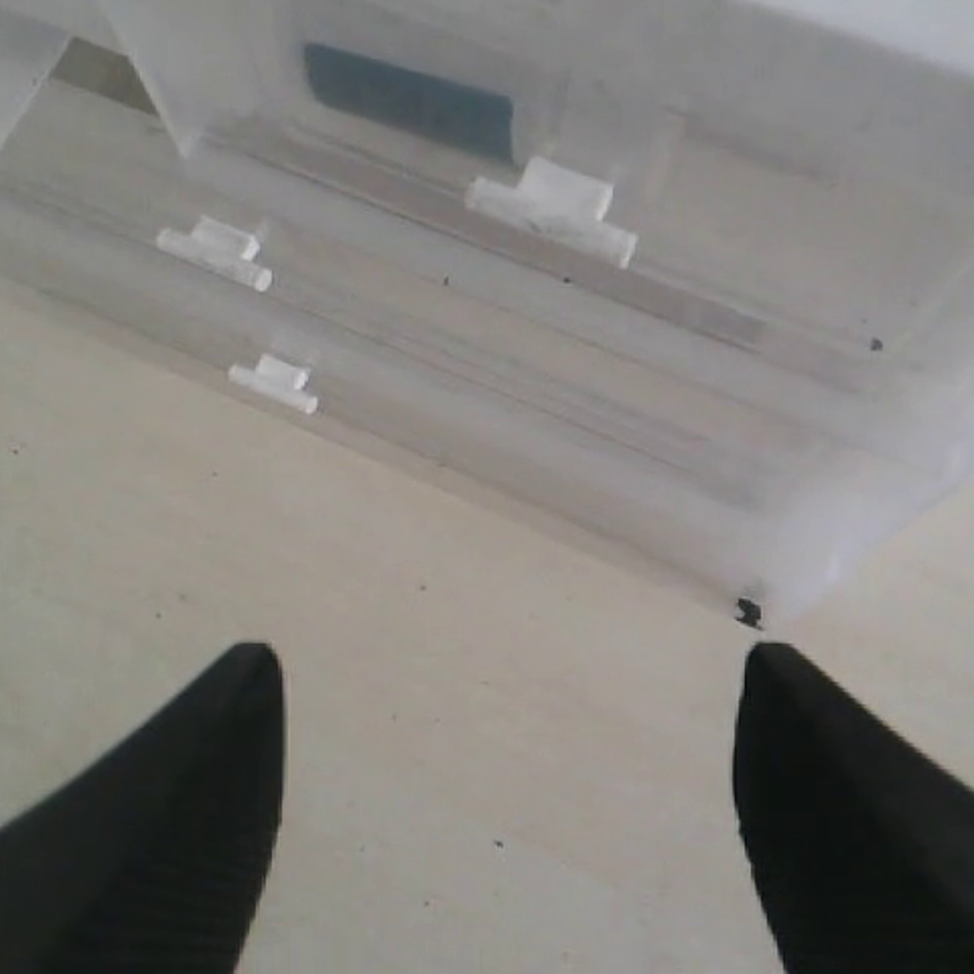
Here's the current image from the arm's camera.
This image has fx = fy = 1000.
Would you say the bottle at pixel (404, 92) is left or right of the gripper? Answer: left
Compute the distance along the gripper's forward axis from the finger tips to the bottle at pixel (404, 92). I need it in mm. Number only. Answer: 78
Up-down offset from the TCP line to the bottle at pixel (404, 92), per the wrist camera (mm)? Number only. Count up as positive. Answer: 68
